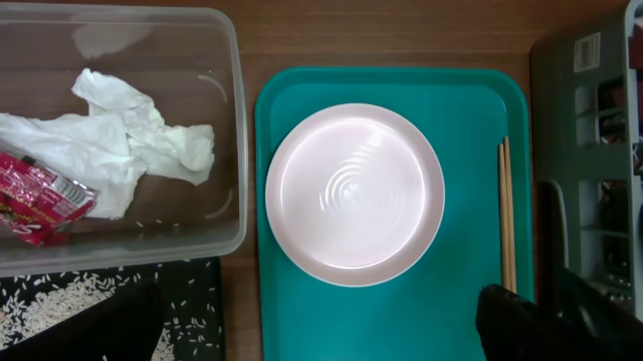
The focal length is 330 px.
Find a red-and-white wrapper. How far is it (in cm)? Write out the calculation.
Position in the image: (40, 202)
Opposite edges: (18, 234), (50, 171)
Size in pixels = sqrt((50 - 18)^2 + (234 - 171)^2) = 71 px
Actual size ≈ 5.9 cm
Depth = focal length * actual size / size in pixels = 330 * 5.9 / 71 = 27.4 cm
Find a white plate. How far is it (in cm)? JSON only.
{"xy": [354, 194], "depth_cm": 34.8}
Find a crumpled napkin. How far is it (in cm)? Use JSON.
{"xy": [112, 141], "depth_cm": 29.8}
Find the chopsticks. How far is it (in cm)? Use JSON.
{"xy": [504, 212], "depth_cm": 37.3}
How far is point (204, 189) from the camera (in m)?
0.33
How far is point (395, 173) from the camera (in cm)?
35.2
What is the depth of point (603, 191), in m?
0.32
